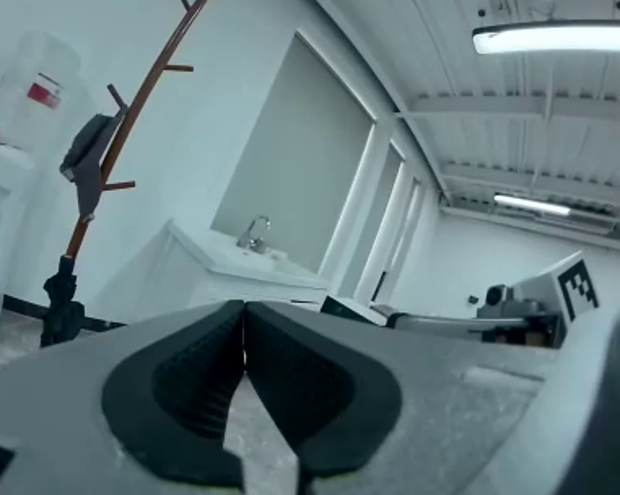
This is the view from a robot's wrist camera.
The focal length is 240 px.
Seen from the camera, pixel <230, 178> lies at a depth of 142 centimeters.
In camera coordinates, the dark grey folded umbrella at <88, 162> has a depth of 40 centimeters.
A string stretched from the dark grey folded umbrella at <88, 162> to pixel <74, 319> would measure 46 centimeters.
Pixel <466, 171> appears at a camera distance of 375 centimeters.
